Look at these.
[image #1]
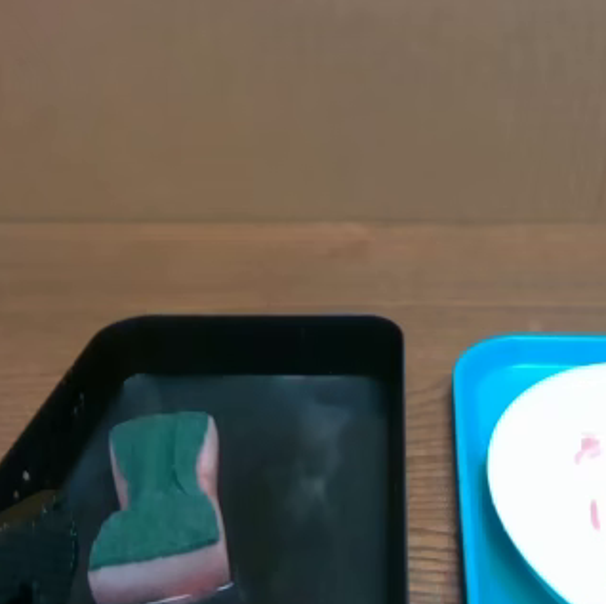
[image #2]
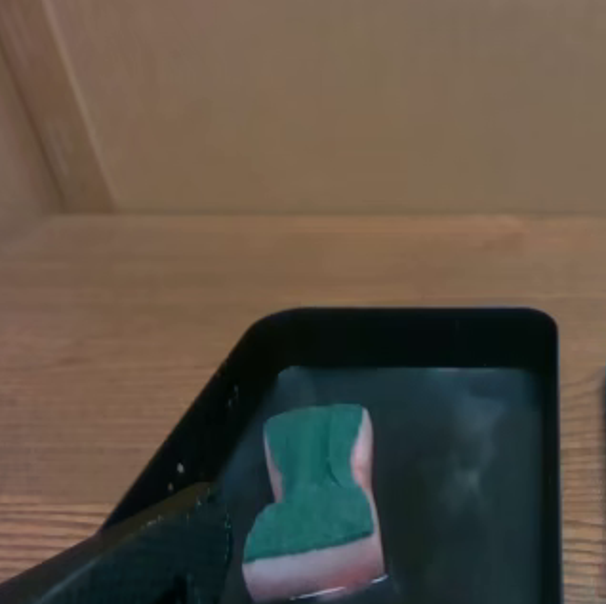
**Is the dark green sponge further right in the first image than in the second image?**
no

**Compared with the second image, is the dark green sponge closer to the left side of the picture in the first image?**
yes

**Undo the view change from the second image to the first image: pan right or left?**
left

